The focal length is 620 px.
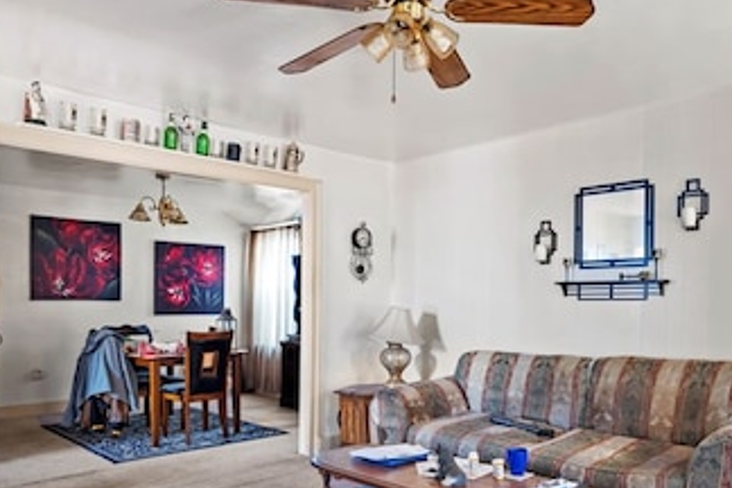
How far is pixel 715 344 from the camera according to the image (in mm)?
3352

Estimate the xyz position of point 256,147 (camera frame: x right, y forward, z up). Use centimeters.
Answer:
(-76, 475, 66)

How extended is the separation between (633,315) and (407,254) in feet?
7.01

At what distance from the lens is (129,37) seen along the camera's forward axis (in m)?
3.18

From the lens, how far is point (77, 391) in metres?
5.90

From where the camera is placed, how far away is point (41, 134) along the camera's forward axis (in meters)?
3.81

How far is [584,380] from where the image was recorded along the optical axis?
3.67 metres

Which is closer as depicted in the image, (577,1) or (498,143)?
(577,1)

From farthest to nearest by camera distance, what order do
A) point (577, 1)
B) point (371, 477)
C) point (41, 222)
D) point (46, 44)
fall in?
1. point (41, 222)
2. point (46, 44)
3. point (371, 477)
4. point (577, 1)

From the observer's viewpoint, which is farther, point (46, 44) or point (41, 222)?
point (41, 222)

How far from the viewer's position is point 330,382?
499cm

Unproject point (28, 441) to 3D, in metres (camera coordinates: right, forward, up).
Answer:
(-2.86, 5.50, -1.73)

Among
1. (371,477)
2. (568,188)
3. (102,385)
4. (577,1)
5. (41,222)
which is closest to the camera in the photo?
(577,1)

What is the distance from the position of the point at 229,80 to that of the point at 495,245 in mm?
2193

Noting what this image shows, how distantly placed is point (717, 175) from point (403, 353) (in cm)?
259

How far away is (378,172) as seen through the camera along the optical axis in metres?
5.52

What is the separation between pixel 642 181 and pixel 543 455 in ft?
6.18

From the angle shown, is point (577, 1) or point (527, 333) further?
point (527, 333)

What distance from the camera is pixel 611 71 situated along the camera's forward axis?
10.9 feet

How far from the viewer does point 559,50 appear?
3.08m

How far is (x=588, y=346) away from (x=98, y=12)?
3.29 m

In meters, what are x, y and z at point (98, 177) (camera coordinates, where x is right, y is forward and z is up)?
(-2.49, 6.38, 0.57)

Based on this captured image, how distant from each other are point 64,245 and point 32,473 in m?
3.04
